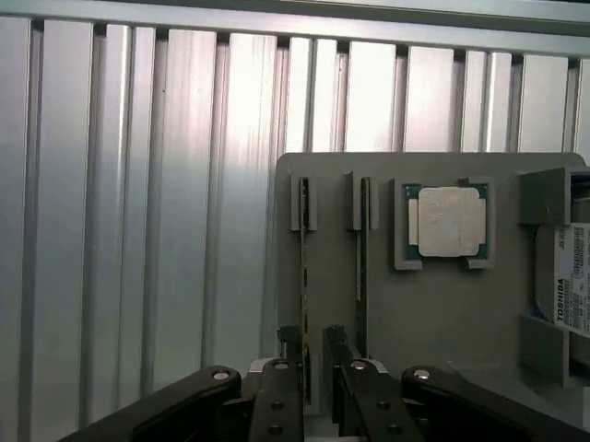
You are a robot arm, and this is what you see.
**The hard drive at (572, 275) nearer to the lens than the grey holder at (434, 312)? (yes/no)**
Yes.

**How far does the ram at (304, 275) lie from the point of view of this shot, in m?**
0.228 meters.

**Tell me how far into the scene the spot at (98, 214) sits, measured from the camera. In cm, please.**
23.5 centimeters.

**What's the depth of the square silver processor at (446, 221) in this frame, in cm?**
22.3 centimeters.

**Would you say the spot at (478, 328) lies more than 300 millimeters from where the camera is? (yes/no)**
No.

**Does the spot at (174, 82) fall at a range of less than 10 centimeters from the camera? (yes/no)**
No.

